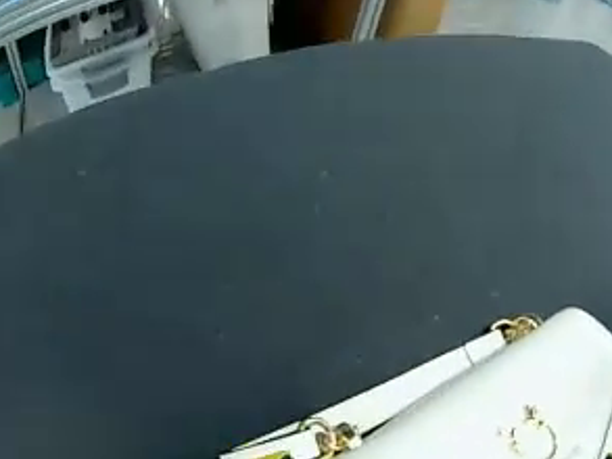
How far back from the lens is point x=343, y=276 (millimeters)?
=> ~292 mm
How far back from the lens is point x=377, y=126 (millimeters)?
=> ~381 mm
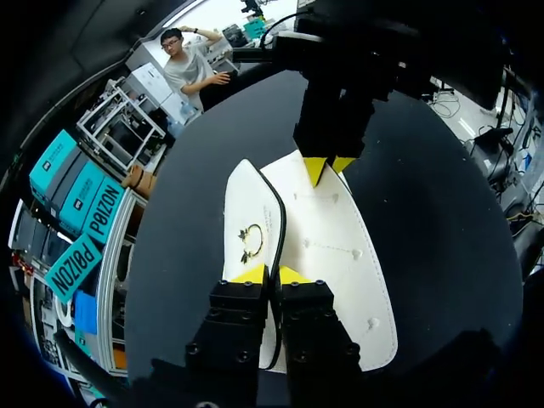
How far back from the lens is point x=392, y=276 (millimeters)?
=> ~122 mm
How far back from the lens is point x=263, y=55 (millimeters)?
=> ~66 mm
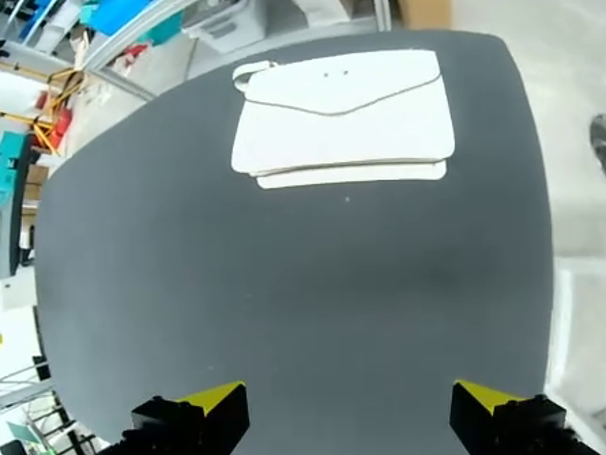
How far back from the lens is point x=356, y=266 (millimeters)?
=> ~279 mm
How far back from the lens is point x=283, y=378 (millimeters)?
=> ~293 mm
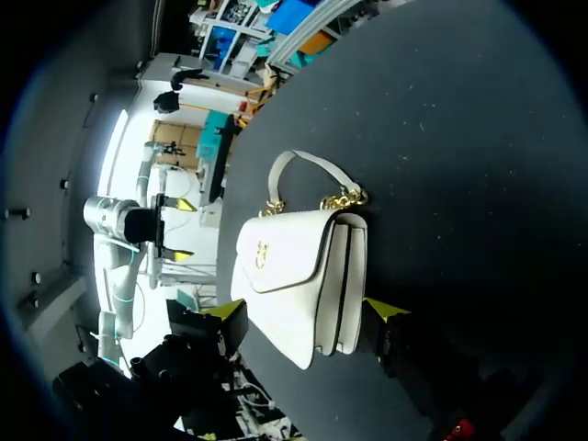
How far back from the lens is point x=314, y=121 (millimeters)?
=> ~250 mm
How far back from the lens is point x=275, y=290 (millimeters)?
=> ~173 mm
